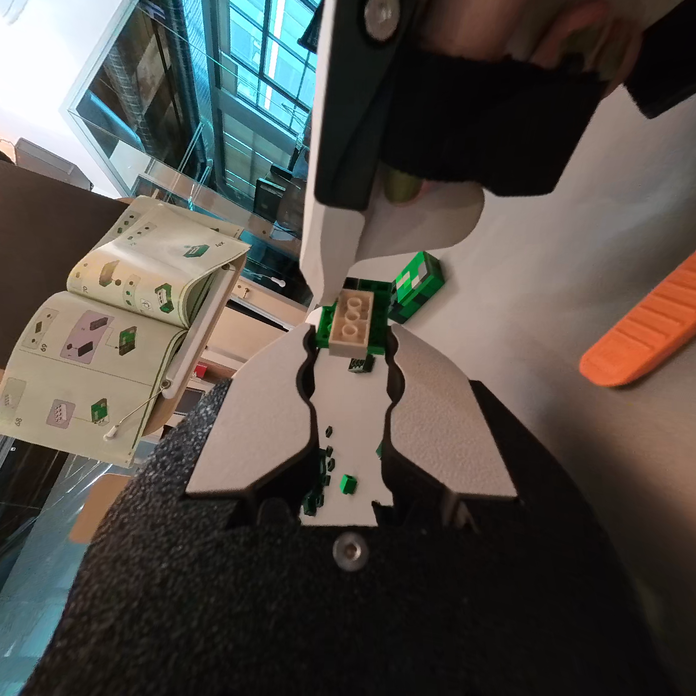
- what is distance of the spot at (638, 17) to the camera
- 7.0 cm.
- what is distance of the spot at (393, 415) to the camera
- 8.0 cm.
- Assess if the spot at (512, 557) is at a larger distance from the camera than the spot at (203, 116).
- Nope.
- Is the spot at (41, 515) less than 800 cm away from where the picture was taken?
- Yep.
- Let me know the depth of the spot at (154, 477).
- 6.4 cm.
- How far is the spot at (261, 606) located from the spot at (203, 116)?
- 644.2 cm.
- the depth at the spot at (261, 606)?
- 4.3 cm.
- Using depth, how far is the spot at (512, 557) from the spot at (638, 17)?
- 12.3 cm.
